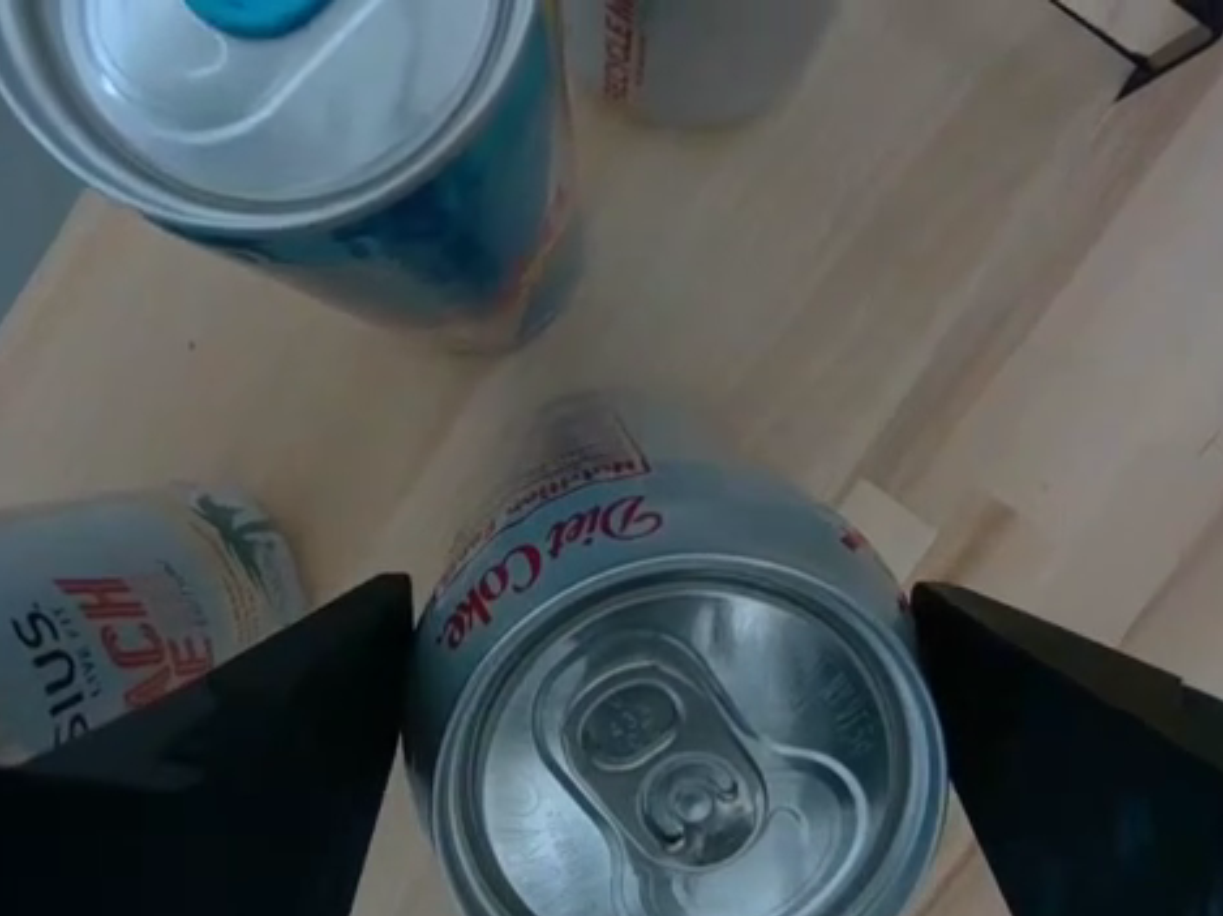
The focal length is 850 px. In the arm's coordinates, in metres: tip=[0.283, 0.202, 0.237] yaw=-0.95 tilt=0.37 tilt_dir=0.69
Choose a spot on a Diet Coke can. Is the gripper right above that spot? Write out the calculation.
Diet Coke can: pixel (668, 758)
Spot straight below the gripper: (685, 625)
Gap right in the image ≈ -0.003 m
Gap up in the image ≈ -0.010 m
Image right, in the arm's axes = (cos(yaw), sin(yaw)) = (cos(-0.95), sin(-0.95)) = (0.582, -0.813)
Image up, in the arm's axes = (-sin(yaw), cos(yaw)) = (0.813, 0.582)
Move = gap right × image right + gap up × image up = -0.003 × (0.582, -0.813) + (-0.010) × (0.813, 0.582) = (-0.010, -0.003) m
Target = tip + move = (0.283, 0.202) + (-0.010, -0.003) = (0.273, 0.199) m
Distance to move = √((-0.010)² + (-0.003)²) = 0.010 m
Lined up (within 0.02 m)? 0.010 < 0.02, so yes
